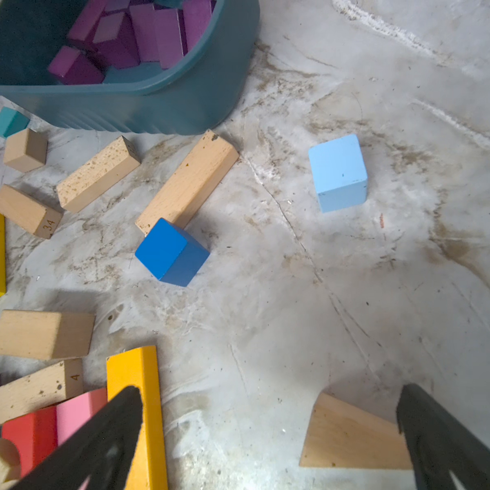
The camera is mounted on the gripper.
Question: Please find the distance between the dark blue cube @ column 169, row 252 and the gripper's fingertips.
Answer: 11.2 cm

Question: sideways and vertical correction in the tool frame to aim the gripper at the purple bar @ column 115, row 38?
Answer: 14.3 cm left; 13.2 cm up

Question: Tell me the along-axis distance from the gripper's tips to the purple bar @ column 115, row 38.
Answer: 23.5 cm

